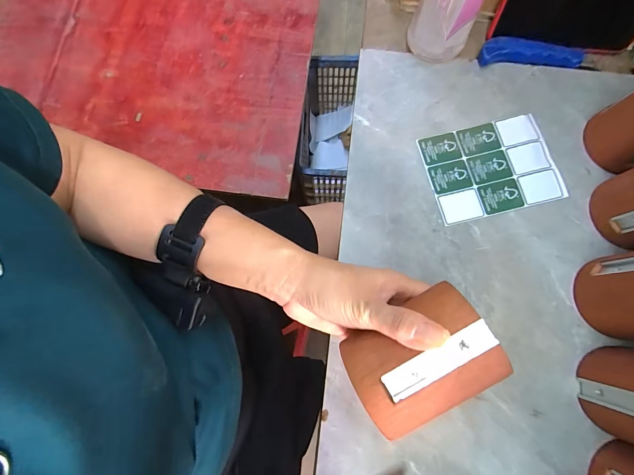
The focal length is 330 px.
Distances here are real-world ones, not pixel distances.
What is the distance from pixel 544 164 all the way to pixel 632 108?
0.082 metres

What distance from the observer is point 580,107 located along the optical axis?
36.9 cm

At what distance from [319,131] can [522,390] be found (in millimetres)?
962

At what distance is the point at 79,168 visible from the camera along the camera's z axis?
0.827 feet

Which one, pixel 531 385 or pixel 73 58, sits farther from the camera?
pixel 73 58

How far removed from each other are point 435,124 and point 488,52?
0.104m

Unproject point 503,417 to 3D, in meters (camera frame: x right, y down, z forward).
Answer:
(0.172, 0.166, 0.300)

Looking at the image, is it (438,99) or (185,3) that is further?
(185,3)

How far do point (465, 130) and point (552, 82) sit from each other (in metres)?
0.124

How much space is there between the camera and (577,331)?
316 millimetres

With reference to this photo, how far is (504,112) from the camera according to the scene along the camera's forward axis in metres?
0.370

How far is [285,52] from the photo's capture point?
0.688 meters

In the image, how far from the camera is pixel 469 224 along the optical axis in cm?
34.1

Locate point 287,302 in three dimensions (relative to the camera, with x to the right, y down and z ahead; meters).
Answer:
(-0.025, 0.055, 0.275)

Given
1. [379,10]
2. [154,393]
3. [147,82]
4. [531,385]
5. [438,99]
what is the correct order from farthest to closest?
1. [147,82]
2. [379,10]
3. [438,99]
4. [531,385]
5. [154,393]

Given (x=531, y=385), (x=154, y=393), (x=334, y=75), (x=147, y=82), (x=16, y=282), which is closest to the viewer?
(x=16, y=282)

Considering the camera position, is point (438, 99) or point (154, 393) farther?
point (438, 99)

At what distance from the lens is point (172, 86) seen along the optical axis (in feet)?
2.184

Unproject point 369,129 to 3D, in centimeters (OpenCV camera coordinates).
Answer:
(5.9, -12.1, 36.6)

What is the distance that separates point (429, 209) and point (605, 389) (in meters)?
0.216

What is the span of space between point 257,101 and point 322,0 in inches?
26.78

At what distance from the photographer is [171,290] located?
0.925 feet

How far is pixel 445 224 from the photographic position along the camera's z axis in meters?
0.341
